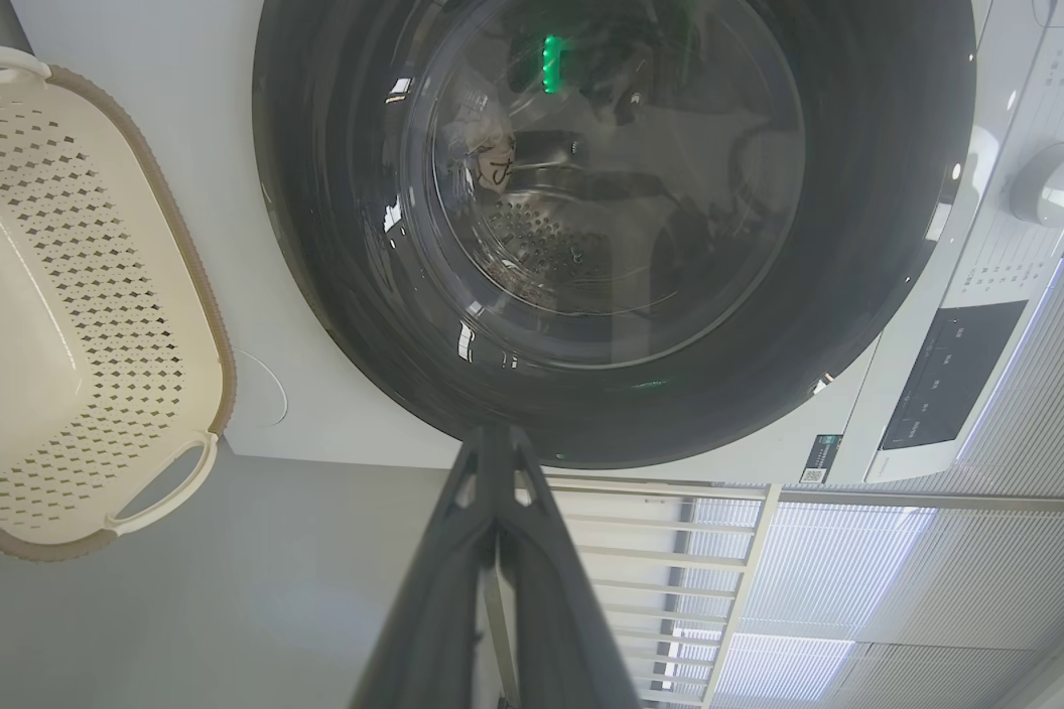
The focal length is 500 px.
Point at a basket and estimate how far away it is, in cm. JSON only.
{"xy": [50, 381], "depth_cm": 42.0}
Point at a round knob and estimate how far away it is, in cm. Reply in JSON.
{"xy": [1058, 184], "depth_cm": 30.6}
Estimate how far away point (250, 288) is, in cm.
44.3
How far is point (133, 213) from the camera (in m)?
0.370
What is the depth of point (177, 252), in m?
0.390
